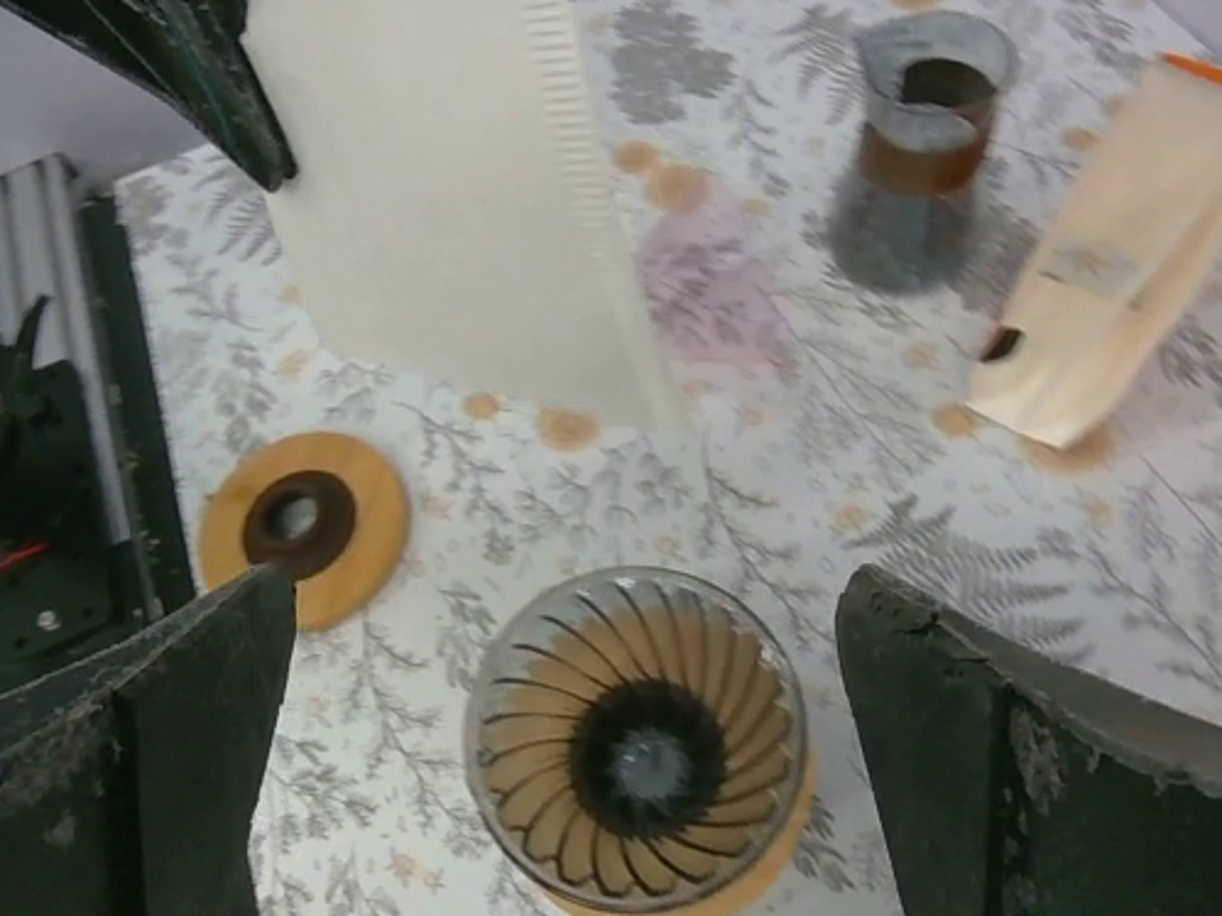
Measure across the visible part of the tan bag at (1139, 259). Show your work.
True size ≈ 7.0 cm
Edge pixels: (1058, 214), (1199, 293)
Size in the image = √((1199 - 1058)² + (293 - 214)²) = 162 px
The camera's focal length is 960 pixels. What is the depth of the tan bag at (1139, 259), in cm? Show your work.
Depth = focal length × true size / size in the image = 960 × 7.0 / 162 = 41.5 cm
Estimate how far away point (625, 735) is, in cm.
37.2
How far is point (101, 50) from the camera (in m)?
0.20
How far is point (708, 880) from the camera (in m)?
0.29
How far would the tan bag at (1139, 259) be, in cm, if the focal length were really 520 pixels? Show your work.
Depth = focal length × true size / size in the image = 520 × 7.0 / 162 = 22.5 cm
